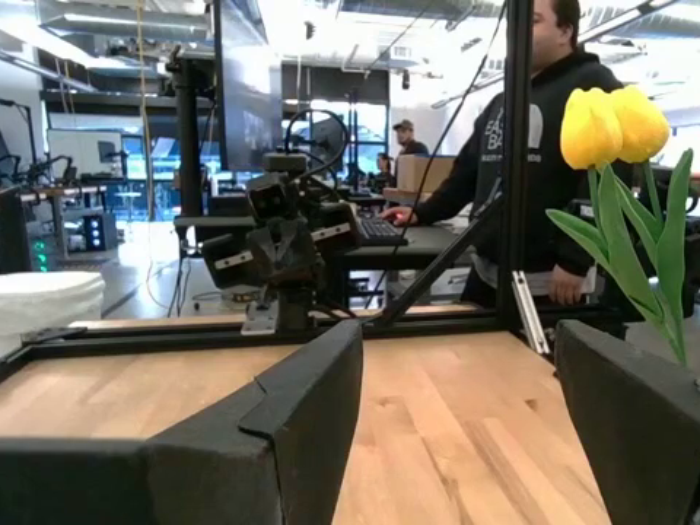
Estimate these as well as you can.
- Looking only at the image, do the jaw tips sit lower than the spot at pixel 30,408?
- no
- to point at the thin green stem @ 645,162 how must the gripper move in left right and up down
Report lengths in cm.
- 12.8 centimeters right, 1.7 centimeters up
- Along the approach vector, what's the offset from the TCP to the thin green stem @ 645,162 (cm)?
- ~19.6 centimeters
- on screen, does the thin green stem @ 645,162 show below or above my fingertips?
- above
